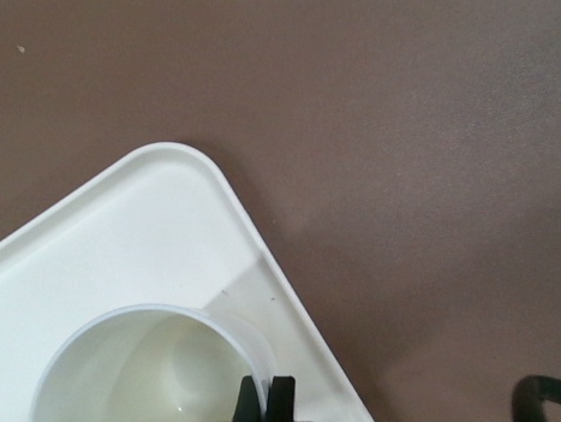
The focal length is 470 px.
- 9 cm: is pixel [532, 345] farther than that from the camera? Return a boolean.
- True
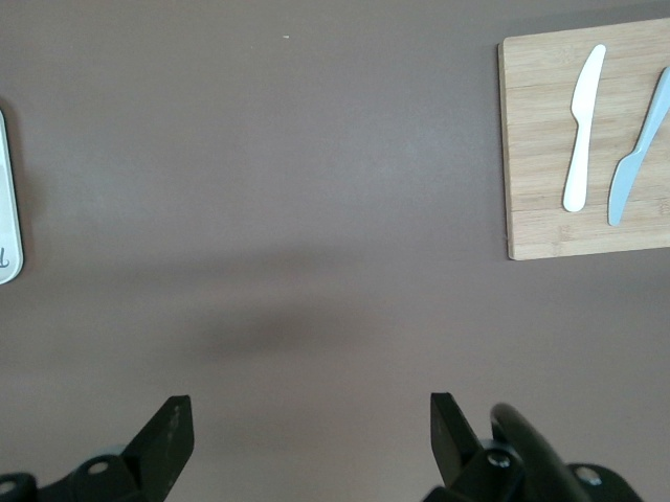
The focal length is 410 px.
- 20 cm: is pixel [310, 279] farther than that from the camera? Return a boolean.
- True
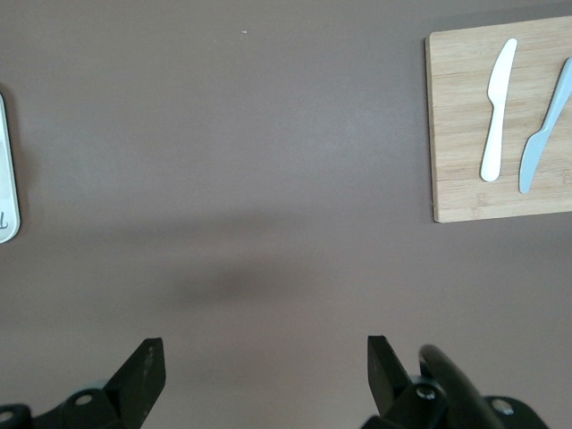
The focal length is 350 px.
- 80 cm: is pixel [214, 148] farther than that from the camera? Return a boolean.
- False
